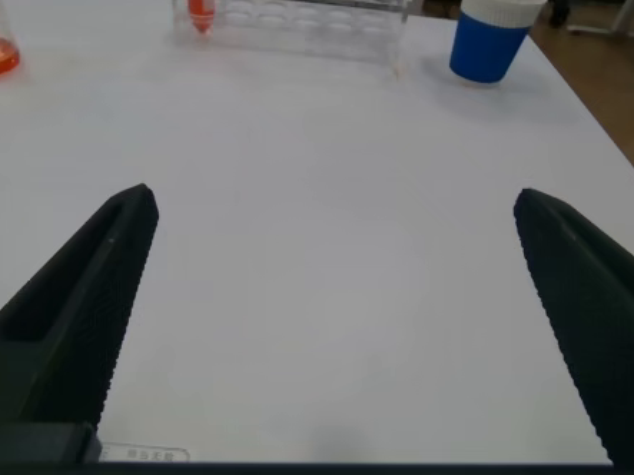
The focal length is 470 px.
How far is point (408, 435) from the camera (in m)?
0.224
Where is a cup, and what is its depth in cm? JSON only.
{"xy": [503, 3], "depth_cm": 42.2}
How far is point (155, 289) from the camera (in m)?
0.270
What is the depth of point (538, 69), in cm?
53.7
